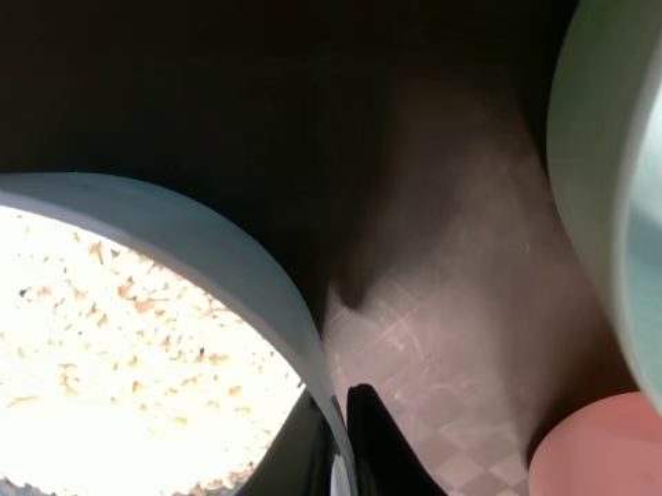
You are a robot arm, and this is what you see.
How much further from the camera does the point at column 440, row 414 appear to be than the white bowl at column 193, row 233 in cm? Estimated 4.4 cm.
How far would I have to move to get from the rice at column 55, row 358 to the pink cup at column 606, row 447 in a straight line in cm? 13.9 cm
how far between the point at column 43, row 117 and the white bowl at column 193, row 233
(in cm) Around 4.0 cm.
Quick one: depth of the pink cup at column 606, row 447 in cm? Its depth is about 11.5 cm.
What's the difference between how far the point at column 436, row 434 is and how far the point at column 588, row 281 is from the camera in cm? Around 2.3 cm, I think.
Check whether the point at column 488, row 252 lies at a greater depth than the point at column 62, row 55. yes
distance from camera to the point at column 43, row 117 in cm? Approximately 8.9 cm.
